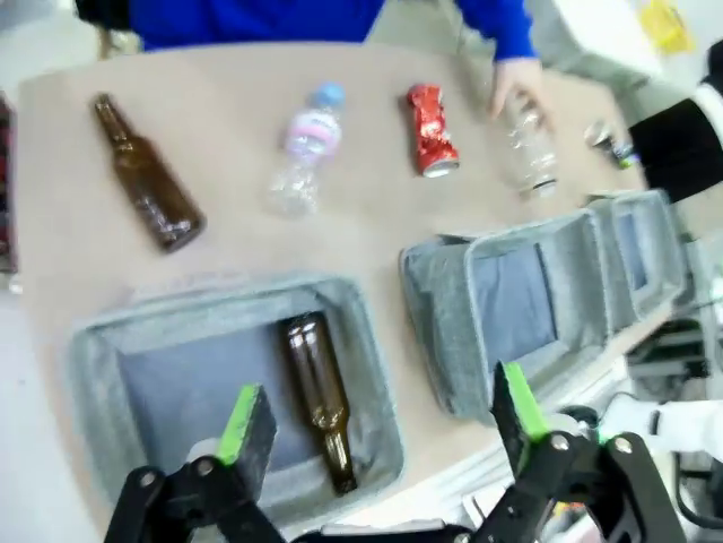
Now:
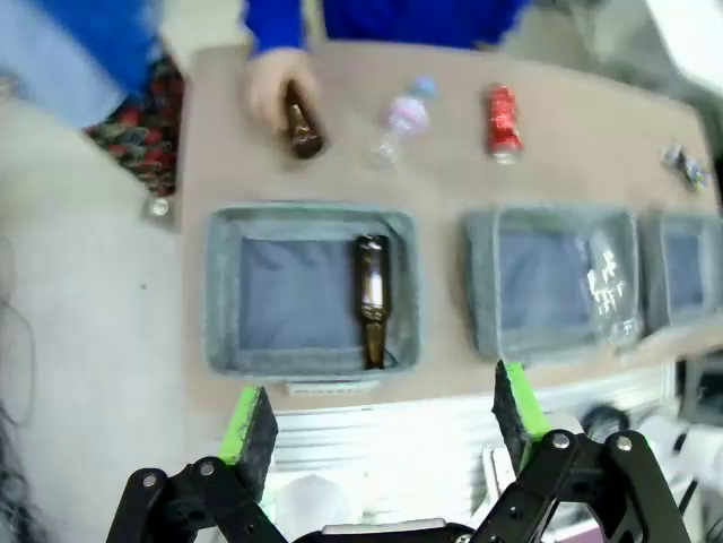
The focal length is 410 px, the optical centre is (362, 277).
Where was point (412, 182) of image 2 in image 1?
[333, 224]
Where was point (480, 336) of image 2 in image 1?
[460, 402]
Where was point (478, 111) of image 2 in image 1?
[396, 118]
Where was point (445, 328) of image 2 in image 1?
[411, 402]
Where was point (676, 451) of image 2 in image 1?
[652, 432]
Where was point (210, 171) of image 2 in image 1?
[57, 260]
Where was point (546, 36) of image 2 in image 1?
[411, 26]
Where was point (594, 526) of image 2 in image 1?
[591, 528]
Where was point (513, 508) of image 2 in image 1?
on the gripper
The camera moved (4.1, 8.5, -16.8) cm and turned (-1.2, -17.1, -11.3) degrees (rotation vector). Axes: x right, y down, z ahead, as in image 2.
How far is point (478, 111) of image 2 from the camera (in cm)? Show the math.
Same point in image 1: (396, 118)
Lens distortion: too large to triangulate
Estimated depth ≈ 66.1 cm
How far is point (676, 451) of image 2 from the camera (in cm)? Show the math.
Same point in image 1: (652, 432)
Lens distortion: too large to triangulate
Estimated depth ≈ 65.3 cm
